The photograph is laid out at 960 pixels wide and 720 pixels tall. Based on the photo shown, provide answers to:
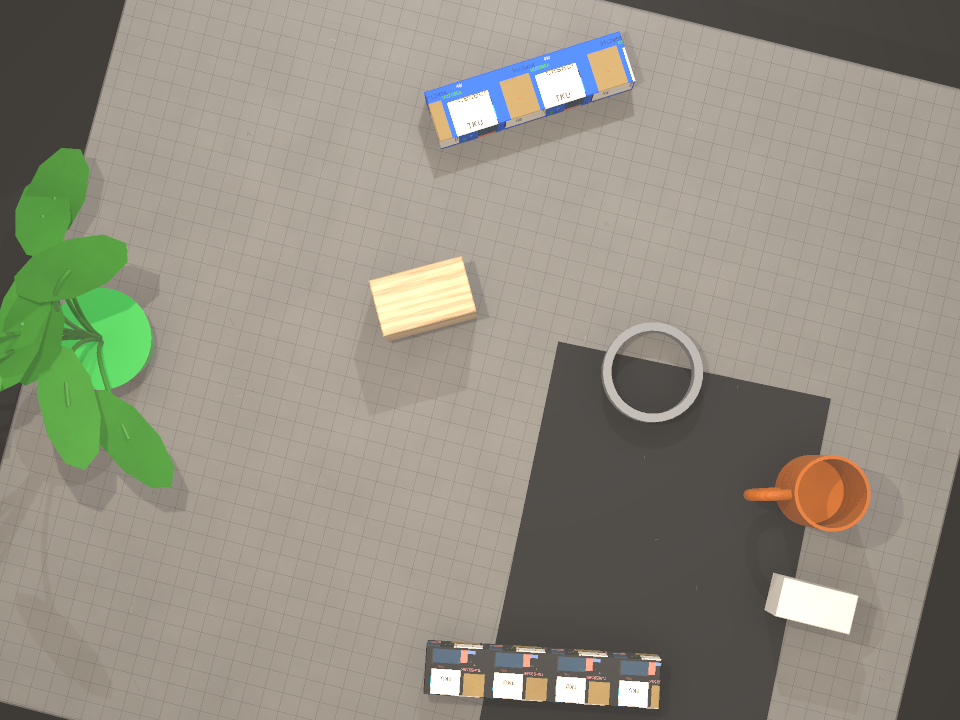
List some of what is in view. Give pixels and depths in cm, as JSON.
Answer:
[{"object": "box", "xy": [542, 674], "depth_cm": 147.9}]

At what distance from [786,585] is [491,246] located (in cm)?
40.9

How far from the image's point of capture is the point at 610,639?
1519mm

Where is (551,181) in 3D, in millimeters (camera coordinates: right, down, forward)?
(67, -167, 1544)

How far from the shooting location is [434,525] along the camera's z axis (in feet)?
5.01

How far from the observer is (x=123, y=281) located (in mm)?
1540

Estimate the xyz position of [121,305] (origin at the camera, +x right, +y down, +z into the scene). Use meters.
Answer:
(-0.316, -0.048, 1.458)

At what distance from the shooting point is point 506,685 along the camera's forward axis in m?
1.48

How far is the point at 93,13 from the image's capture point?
2.23m

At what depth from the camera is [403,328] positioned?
146.5 centimetres

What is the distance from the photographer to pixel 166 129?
154.8cm

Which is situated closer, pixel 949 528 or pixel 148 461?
pixel 148 461

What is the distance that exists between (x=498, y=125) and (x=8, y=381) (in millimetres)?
511

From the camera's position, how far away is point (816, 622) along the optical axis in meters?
1.46

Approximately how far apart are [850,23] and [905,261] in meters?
0.79

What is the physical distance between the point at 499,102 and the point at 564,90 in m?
0.06

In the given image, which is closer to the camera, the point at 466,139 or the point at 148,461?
the point at 148,461

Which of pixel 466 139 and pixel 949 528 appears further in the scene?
pixel 949 528
